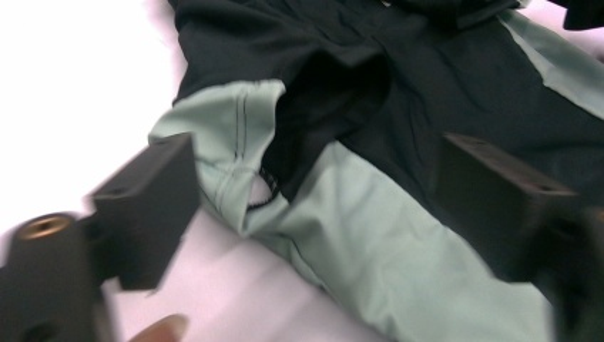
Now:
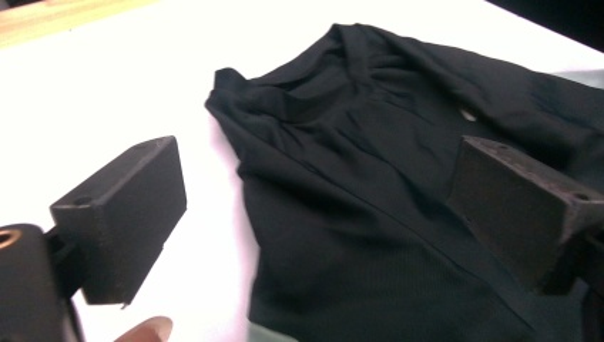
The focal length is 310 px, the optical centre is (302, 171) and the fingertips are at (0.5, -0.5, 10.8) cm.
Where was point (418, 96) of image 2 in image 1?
out of view
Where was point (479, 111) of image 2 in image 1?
[400, 0]
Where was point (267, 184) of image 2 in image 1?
[198, 21]
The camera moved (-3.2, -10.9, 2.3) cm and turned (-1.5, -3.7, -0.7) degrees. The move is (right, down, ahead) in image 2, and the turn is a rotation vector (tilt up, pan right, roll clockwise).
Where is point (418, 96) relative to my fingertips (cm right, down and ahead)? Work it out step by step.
Same point in image 1: out of view, so can't triangulate
Depth by eye ≈ 24.0 cm
Right of the camera = (x - centre x) * depth / focal length = (418 - 302) * 24.0 / 310 = 9.0 cm
Down from the camera = (y - centre y) * depth / focal length = (96 - 171) * 24.0 / 310 = -5.8 cm
Offset = (right, down, depth) - fingertips = (9.0, -5.8, 24.0) - (0.5, -0.5, 10.8) = (8.5, -5.3, 13.2) cm
Between the fingers? no
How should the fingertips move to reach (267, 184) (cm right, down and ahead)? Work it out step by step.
Same point in image 1: (198, 21)
Lens distortion: small
Corrected for the turn = (198, 21) rotated by (1.5, 3.7, 0.7) degrees = (220, 13)
Parallax in y = 13 - 184 = -171 px
Pixels from centre = 13 - 171 = -158 px
Depth = (focal length * move down - pixels from centre * move ahead) / parallax = (310 * (-10.9) - (-158) * 2.3) / (-171) = (-3379 - (-363.4)) / (-171) = -3015.6 / (-171) = 17.6 cm
Right of the camera = (x - centre x) * depth / focal length = (267 - 302) * 17.6 / 310 = -2.0 cm
Down from the camera = (y - centre y) * depth / focal length = (184 - 171) * 17.6 / 310 = 0.7 cm
Offset = (right, down, depth) - fingertips = (-2.0, 0.7, 17.6) - (0.5, -0.5, 10.8) = (-2.5, 1.2, 6.8) cm
Between the fingers? no
